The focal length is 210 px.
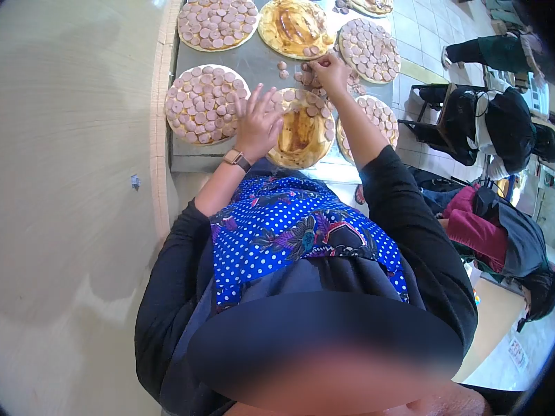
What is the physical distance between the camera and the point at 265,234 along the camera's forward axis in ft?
0.797

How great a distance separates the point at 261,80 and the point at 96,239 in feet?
1.618

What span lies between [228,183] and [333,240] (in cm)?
24.1

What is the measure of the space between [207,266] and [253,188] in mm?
290

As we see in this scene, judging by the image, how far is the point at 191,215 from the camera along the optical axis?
37.6cm

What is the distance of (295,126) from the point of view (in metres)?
0.485

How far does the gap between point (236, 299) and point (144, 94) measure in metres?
0.447

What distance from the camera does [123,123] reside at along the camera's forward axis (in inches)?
11.59

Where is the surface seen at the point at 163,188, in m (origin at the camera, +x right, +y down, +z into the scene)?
(-0.302, -0.051, 0.508)

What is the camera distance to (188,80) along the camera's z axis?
40.7 cm

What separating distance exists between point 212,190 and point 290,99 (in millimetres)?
286

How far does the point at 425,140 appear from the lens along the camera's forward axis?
51.71 inches

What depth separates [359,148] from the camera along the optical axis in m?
0.383

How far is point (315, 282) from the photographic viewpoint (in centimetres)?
21.7

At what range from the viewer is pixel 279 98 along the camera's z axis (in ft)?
1.510

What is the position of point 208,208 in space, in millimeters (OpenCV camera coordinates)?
(-126, 2, 375)

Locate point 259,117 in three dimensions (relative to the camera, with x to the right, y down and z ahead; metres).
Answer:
(-0.033, -0.176, 0.386)
